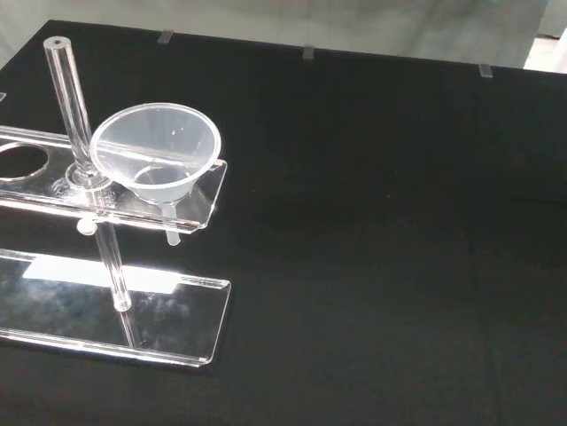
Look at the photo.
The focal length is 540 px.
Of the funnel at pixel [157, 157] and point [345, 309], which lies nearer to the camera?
The funnel at pixel [157, 157]
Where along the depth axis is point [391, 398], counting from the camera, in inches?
About 19.2 in
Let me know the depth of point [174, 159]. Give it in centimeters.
About 41.4 cm
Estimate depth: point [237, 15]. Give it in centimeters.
About 117.6 cm
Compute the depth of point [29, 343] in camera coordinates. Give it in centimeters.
About 50.6 cm
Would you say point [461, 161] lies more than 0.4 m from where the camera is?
Yes
